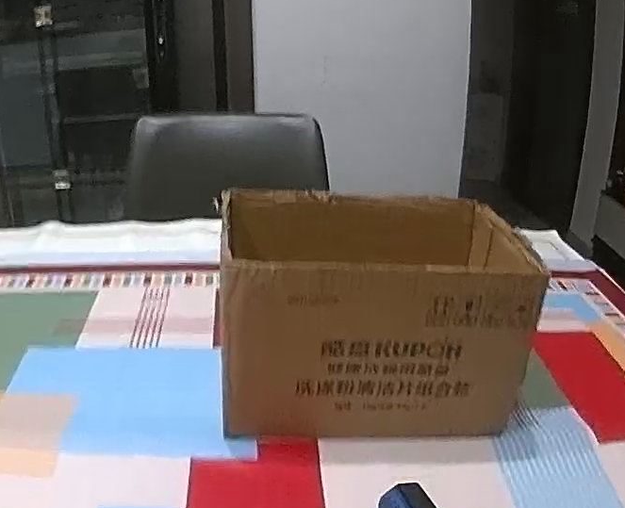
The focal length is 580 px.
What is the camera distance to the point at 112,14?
1.455m

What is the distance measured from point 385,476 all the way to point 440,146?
4.344 ft

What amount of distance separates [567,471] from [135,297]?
474 millimetres

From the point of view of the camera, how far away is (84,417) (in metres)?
0.428

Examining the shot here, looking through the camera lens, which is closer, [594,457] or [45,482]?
[45,482]

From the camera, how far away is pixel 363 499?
37.8 cm

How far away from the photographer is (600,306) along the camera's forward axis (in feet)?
2.252

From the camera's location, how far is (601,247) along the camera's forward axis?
256.6cm

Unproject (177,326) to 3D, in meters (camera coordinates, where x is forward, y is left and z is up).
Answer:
(0.570, 0.135, -0.073)

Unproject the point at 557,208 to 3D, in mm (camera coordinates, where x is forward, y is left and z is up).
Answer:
(3057, -1388, 283)

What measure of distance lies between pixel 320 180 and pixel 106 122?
32.18 inches

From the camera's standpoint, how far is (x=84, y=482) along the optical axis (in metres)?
0.363

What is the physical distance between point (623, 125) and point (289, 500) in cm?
263.5

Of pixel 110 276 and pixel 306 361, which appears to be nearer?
pixel 306 361

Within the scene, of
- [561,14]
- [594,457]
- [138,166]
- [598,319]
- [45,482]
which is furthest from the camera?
[561,14]

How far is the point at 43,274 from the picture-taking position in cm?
66.1

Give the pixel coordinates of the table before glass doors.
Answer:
(54, 493)

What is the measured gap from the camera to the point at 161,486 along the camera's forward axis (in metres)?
0.371

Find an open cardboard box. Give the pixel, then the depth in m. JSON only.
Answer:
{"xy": [383, 343], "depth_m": 0.392}
